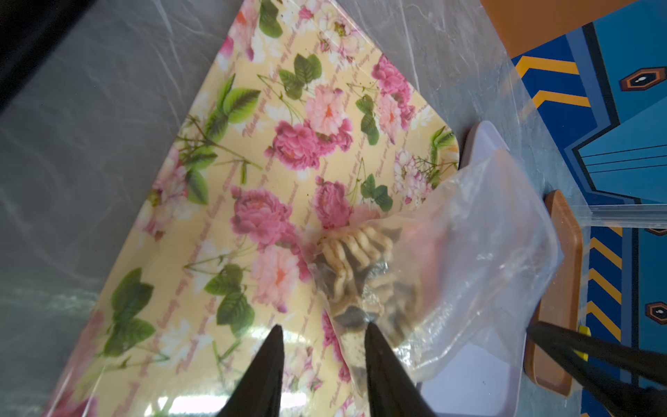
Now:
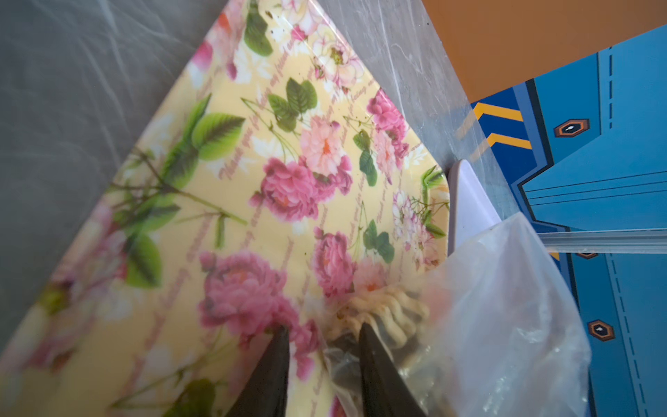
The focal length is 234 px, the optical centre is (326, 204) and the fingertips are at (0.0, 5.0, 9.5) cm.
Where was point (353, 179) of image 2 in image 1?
[353, 138]
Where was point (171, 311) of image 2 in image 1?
[214, 220]
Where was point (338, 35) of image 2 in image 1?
[340, 10]
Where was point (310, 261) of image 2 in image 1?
[311, 201]
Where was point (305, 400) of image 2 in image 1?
[305, 296]
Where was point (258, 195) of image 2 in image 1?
[271, 148]
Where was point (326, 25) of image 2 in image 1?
[328, 3]
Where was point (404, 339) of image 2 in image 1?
[367, 261]
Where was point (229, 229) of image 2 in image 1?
[249, 172]
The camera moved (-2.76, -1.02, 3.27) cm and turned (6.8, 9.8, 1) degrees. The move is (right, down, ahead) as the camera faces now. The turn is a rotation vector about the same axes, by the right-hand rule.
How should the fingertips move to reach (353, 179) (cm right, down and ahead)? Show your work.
Match in image 1: (353, 138)
Lens distortion: small
Corrected for the turn = (353, 138) rotated by (-6.8, -9.8, -1) degrees = (312, 167)
Disparity in x = 312 - 353 = -41 px
Pixels from centre = 312 - 326 = -14 px
Depth = (focal length × move right - pixels from centre × move ahead) / disparity = (234 × (-2.76) - (-14) × 3.27) / (-41) = (-645.84 - (-45.78)) / (-41) = -600.06 / (-41) = 14.6 cm
Right of the camera = (x - centre x) × depth / focal length = (353 - 326) × 14.6 / 234 = 1.7 cm
Down from the camera = (y - centre y) × depth / focal length = (179 - 204) × 14.6 / 234 = -1.6 cm
Offset = (right, down, depth) - fingertips = (1.7, -1.6, 14.6) - (0.0, 5.0, 9.5) = (1.7, -6.6, 5.1) cm
Between the fingers? no
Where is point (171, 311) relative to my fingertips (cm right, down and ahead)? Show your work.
Match in image 1: (214, 220)
Lens distortion: small, but non-square pixels can throw off triangulation
Depth by eye ≈ 7.7 cm
Right of the camera ≈ -5.1 cm
Down from the camera ≈ 3.3 cm
Offset = (right, down, depth) - fingertips = (-5.1, 3.3, 7.7) - (0.0, 5.0, 9.5) = (-5.1, -1.7, -1.8) cm
Between the fingers? no
